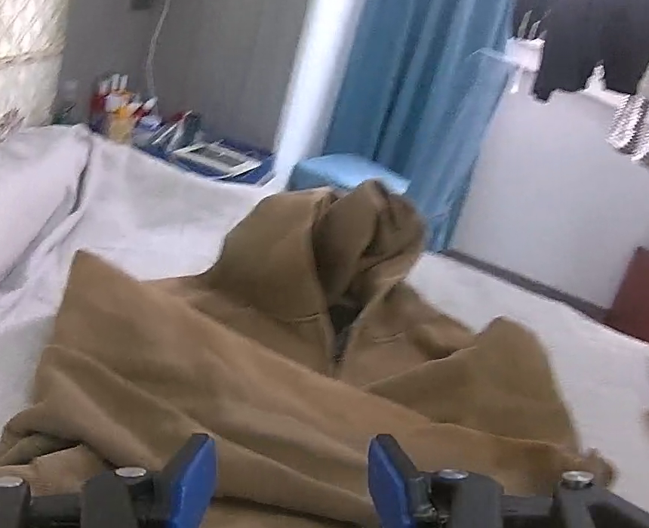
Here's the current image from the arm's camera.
Q: is the spot at (615,124) behind the spot at (496,257) depth-wise
True or false?
A: False
Q: Determine whether the spot at (134,449) is positioned farther from the camera than the spot at (406,116). True or false?
A: False
Q: Which would the camera see as farther away: the spot at (318,13) or the spot at (391,141)?
A: spot at (391,141)
Q: What is the distance between the camera and the spot at (129,2) in meters? Number only.
A: 1.32
Q: How far off is the spot at (496,257) from the spot at (129,2) in meters? Number only.
A: 1.84
